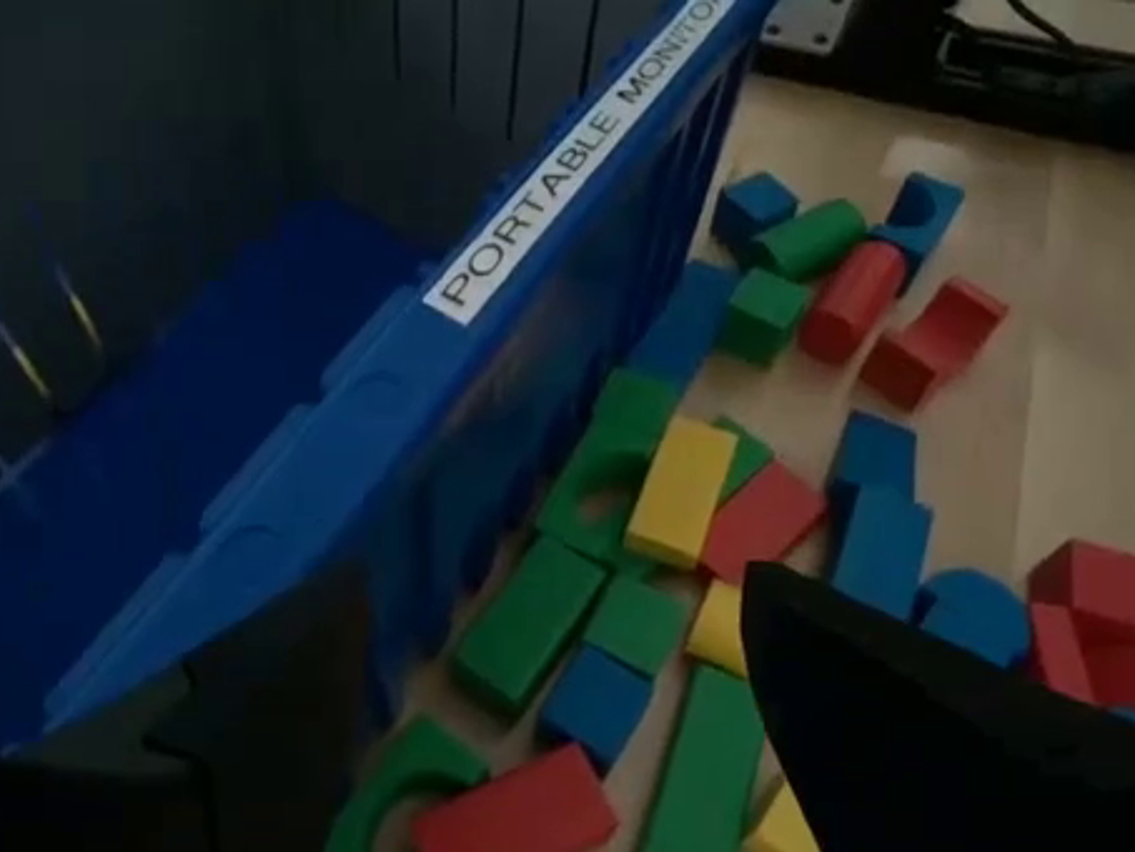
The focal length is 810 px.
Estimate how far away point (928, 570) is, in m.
0.331
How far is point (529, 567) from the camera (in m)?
0.301
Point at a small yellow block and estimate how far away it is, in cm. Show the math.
Location: (675, 504)
Edges: (647, 479), (715, 505)
Apparent span = √((715 − 647)² + (505 − 479)²) = 73 px
True span ≈ 2.8 cm
Distance from the camera = focal length × true span / apparent span = 810 × 2.8 / 73 = 31.1 cm
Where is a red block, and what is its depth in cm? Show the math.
Location: (770, 512)
Edges: (730, 497), (785, 552)
Apparent span = √((785 − 730)² + (552 − 497)²) = 78 px
True span ≈ 3.0 cm
Distance from the camera = focal length × true span / apparent span = 810 × 3.0 / 78 = 31.2 cm
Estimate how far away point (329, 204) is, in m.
0.448
